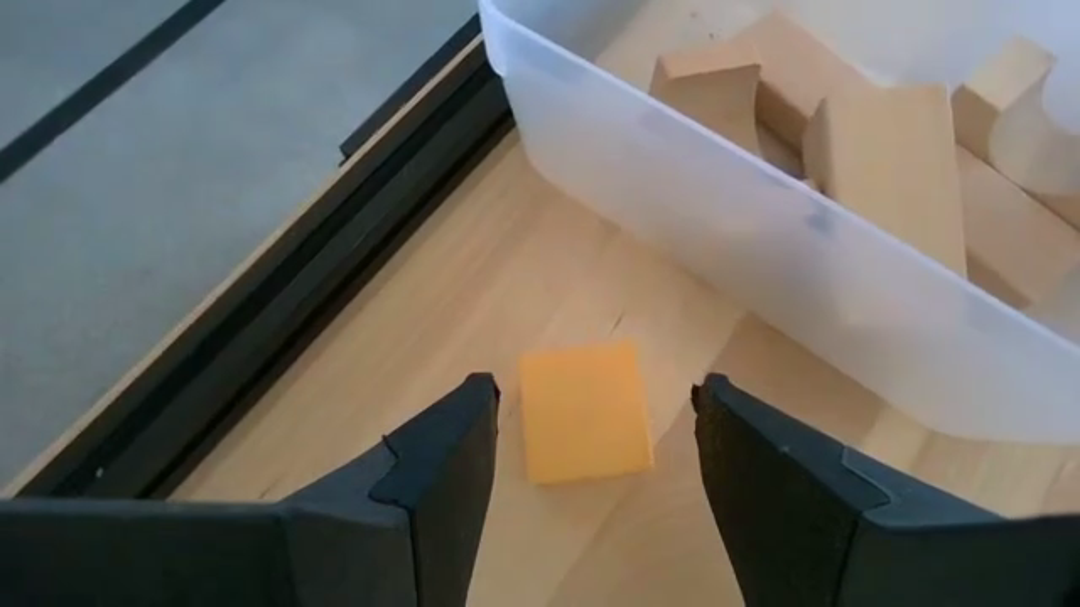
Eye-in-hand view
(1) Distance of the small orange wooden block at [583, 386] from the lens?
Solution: About 14 centimetres.
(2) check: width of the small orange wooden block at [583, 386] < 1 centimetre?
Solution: No.
